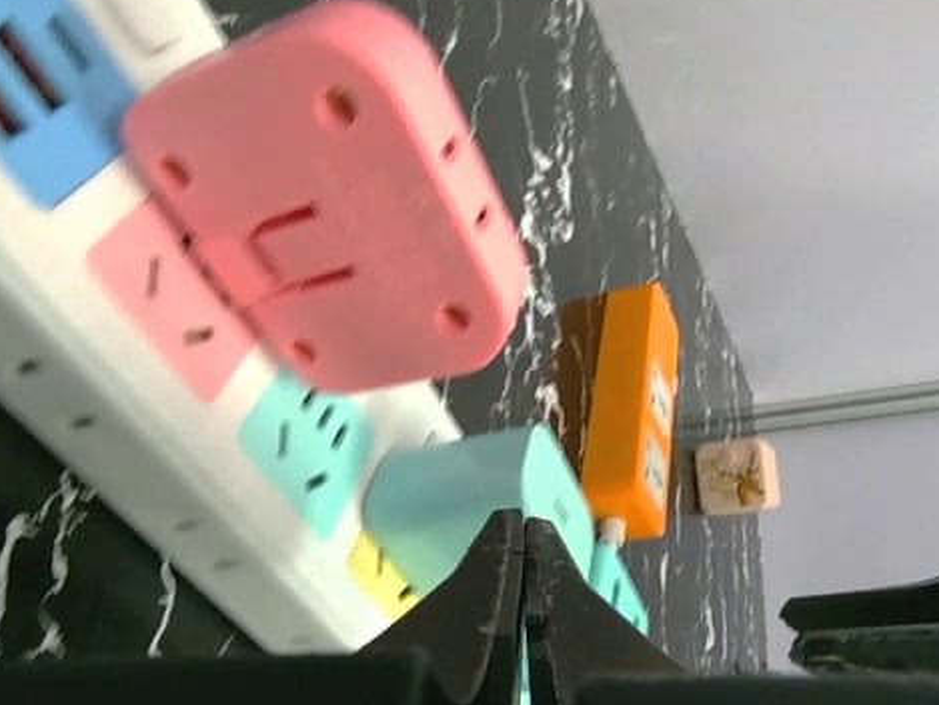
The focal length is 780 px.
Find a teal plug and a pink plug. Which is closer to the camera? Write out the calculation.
Teal plug: pixel (465, 505), depth: about 17.6 cm
Pink plug: pixel (325, 195), depth: about 12.8 cm
Comparison: 12.8 < 17.6
Closer to the camera: pink plug
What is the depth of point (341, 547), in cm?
17.7
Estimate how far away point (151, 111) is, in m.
0.126
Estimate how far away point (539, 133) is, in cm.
40.9
